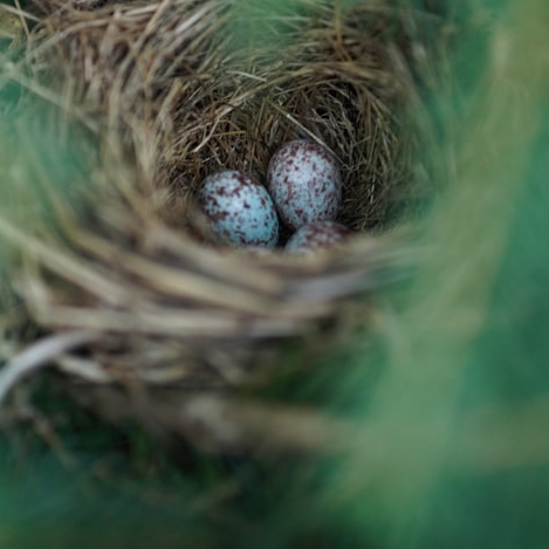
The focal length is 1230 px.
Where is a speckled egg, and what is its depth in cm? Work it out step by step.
Location: (304, 183)
Opposite edges: (294, 141), (314, 220)
Span in the image = √((314 − 294)² + (220 − 141)²) = 81 px
Actual span ≈ 1.8 cm
Depth = focal length × actual span / span in the image = 1230 × 1.8 / 81 = 27.3 cm
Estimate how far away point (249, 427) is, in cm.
16.9
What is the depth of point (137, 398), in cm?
18.1
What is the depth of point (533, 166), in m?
0.159
